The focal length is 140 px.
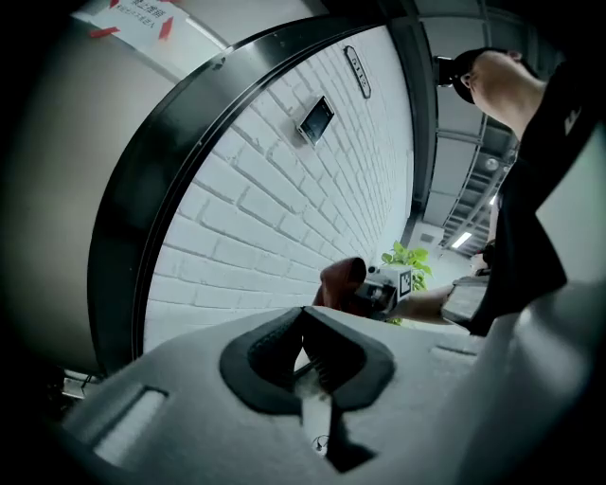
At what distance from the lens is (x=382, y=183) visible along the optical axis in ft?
2.929

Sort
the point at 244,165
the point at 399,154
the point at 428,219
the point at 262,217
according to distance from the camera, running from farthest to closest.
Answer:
the point at 428,219 > the point at 399,154 > the point at 262,217 > the point at 244,165

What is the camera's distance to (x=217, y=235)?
270mm

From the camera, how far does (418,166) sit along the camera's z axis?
2153 millimetres

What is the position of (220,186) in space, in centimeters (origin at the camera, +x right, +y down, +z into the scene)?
(-16.1, -10.5, 24.3)

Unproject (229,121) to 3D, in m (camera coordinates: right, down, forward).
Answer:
(-0.133, -0.213, 0.195)

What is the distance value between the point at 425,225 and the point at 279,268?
3945 mm

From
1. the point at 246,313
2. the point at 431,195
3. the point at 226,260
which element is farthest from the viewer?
the point at 431,195

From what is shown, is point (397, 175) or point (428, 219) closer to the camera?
point (397, 175)

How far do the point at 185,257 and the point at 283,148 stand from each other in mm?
325

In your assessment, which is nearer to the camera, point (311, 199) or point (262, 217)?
point (262, 217)

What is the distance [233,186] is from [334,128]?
392 mm

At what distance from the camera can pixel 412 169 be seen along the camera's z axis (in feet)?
5.129

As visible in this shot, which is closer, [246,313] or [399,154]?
[246,313]

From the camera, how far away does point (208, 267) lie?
274 millimetres

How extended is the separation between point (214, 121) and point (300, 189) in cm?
26.8

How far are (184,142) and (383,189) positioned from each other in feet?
3.806

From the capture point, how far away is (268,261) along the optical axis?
39.4 centimetres

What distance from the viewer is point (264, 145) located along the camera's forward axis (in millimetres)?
274

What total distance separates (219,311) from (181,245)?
20.1 centimetres

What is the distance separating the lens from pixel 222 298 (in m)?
0.319

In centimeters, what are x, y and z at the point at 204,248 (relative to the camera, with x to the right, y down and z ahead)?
(-20.1, 1.7, 25.8)

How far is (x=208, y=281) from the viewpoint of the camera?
0.281 meters
